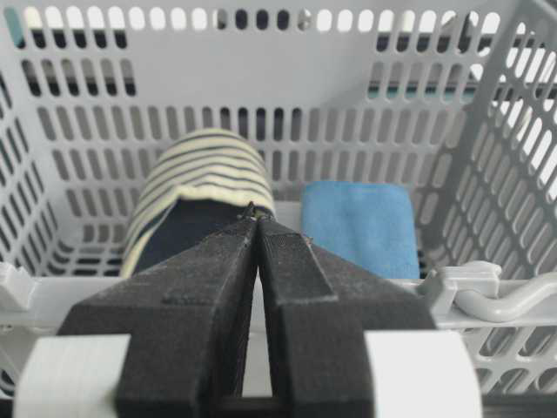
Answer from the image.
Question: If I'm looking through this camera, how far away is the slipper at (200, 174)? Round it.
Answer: 43 cm.

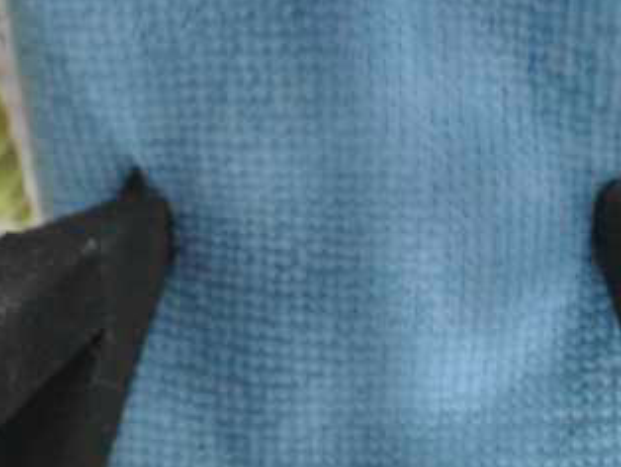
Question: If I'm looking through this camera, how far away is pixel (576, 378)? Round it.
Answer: 16 cm.

